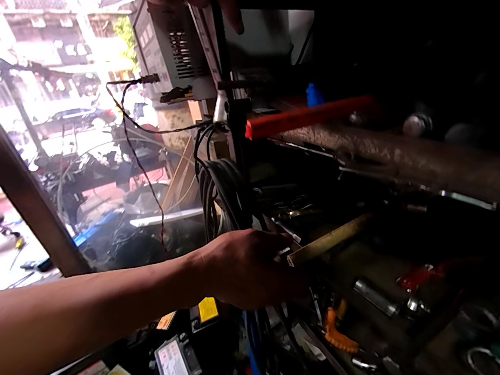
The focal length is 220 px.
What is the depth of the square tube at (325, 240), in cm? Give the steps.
Opposite edges: (289, 263), (374, 215)
True size ≈ 14.8 cm
Apparent size = sqrt((374 - 289)^2 + (263 - 215)^2) = 98 px
Distance from the camera = focal length * true size / apparent size = 220 * 14.8 / 98 = 33.2 cm
